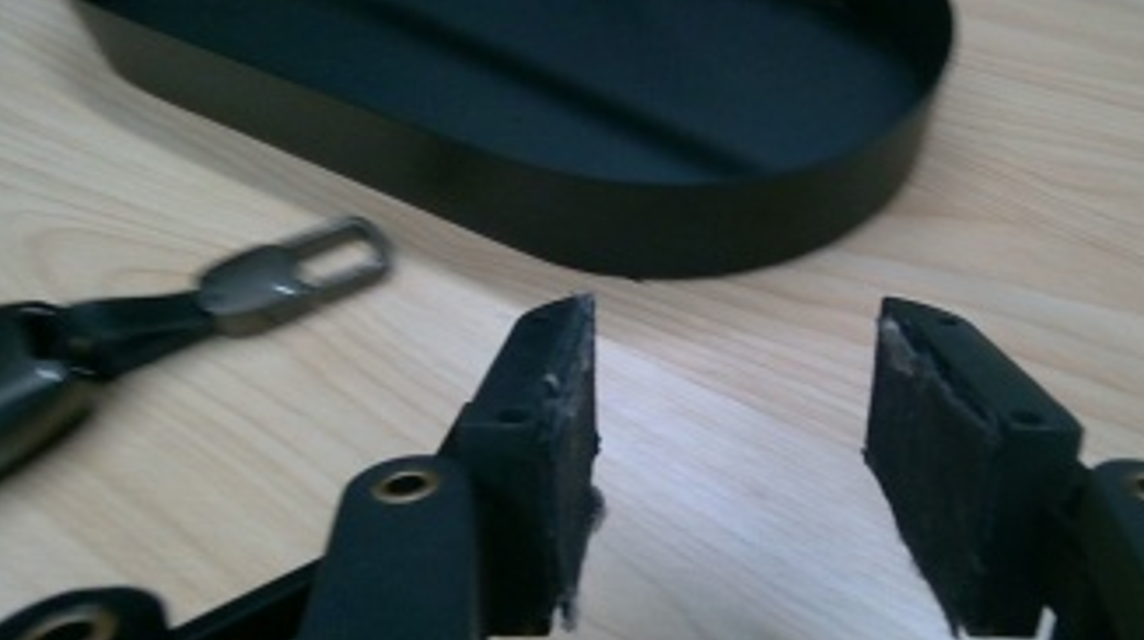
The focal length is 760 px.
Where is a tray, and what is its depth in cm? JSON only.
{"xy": [463, 159], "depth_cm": 17.4}
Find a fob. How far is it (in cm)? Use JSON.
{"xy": [5, 386], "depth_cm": 14.6}
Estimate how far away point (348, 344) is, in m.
0.17
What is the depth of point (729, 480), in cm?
14.9
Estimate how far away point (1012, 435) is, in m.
0.07
